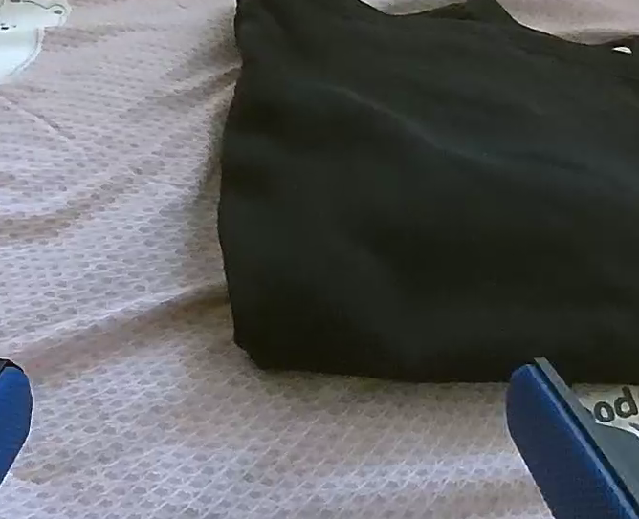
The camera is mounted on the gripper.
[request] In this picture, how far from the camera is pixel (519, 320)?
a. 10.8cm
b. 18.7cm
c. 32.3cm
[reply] b
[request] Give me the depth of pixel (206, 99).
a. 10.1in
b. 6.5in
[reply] a
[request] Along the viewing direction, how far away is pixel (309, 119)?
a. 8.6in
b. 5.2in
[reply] a
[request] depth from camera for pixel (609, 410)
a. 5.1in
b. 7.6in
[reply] b
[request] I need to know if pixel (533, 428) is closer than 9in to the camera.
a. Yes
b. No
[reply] a
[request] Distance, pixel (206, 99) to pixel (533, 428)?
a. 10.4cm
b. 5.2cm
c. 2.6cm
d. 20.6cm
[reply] d
